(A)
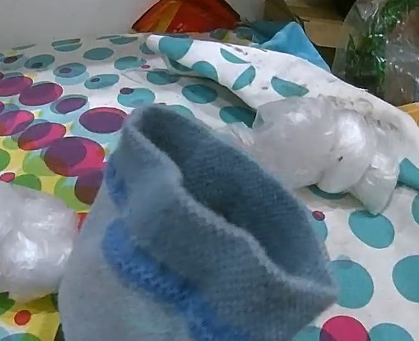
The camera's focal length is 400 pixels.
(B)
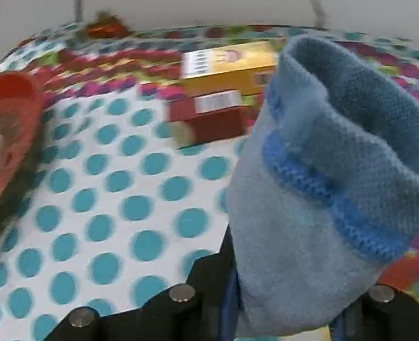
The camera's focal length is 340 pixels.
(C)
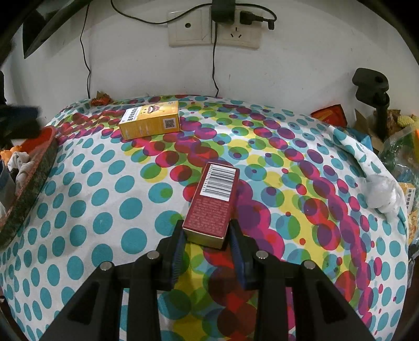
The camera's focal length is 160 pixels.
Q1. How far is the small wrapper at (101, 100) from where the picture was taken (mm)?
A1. 327 mm.

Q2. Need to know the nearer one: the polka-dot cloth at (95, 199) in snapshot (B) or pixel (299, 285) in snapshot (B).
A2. Pixel (299, 285) in snapshot (B).

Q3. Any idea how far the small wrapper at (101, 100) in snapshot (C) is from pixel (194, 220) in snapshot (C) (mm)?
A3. 435 mm.

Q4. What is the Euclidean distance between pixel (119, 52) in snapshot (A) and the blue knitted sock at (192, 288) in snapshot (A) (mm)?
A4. 277 mm.

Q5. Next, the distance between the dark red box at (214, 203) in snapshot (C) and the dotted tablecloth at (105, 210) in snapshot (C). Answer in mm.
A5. 114 mm.

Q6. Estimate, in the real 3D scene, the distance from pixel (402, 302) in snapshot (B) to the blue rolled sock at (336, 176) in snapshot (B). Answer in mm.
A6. 44 mm.

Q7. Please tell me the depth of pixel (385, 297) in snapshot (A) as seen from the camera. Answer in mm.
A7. 153 mm.

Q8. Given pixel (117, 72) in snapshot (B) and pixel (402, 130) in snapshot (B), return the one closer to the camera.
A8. Pixel (402, 130) in snapshot (B).

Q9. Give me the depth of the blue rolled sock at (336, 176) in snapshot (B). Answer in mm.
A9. 55 mm.

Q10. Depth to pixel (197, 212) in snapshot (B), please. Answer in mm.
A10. 234 mm.

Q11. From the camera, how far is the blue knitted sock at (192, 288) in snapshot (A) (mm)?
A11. 58 mm.

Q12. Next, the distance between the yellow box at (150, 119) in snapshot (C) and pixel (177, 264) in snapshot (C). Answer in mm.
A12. 183 mm.

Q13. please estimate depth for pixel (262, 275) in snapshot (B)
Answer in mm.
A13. 79 mm.

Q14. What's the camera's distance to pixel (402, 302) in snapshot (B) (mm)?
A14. 70 mm.

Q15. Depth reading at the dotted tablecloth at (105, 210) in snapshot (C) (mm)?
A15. 139 mm.

